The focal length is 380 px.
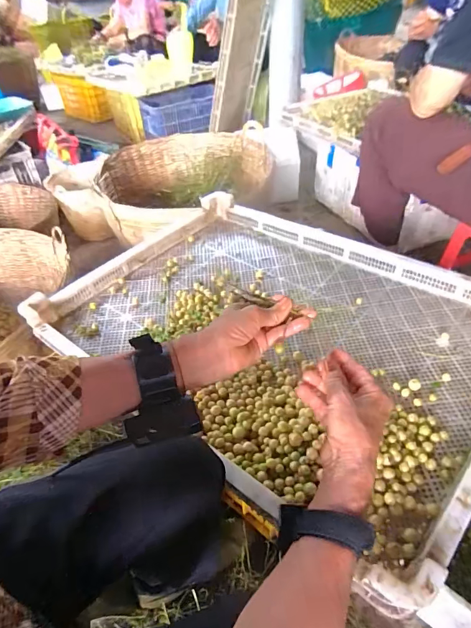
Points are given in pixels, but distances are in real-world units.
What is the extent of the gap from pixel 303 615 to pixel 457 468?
14.14 inches

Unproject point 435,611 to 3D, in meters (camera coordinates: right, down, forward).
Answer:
(0.319, 0.475, 0.530)

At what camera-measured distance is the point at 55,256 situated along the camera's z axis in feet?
3.987

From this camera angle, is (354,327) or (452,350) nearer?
(452,350)

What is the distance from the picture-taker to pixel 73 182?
1879mm

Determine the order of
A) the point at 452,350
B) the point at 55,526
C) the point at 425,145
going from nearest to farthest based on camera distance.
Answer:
1. the point at 55,526
2. the point at 452,350
3. the point at 425,145

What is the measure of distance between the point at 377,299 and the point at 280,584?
648 millimetres

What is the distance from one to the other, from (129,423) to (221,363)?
4.28 inches

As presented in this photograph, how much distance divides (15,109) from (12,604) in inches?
100.80

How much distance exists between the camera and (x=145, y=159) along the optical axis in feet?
5.386

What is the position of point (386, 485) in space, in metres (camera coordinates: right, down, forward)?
(0.196, 0.226, 0.461)

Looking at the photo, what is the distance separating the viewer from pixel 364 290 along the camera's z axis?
0.836 meters

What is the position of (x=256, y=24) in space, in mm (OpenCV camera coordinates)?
(112, -1574, 2494)

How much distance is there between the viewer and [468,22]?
102.2cm

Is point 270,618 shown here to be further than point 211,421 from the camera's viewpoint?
No

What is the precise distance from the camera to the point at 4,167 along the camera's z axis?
1.934m

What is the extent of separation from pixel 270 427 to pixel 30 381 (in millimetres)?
346

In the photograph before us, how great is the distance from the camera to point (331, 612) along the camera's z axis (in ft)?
0.748

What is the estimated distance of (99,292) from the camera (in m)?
0.882

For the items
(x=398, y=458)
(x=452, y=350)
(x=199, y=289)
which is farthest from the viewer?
(x=199, y=289)

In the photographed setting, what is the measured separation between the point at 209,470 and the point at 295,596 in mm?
197

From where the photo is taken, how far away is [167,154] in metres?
1.659

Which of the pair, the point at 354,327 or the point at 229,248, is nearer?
the point at 354,327
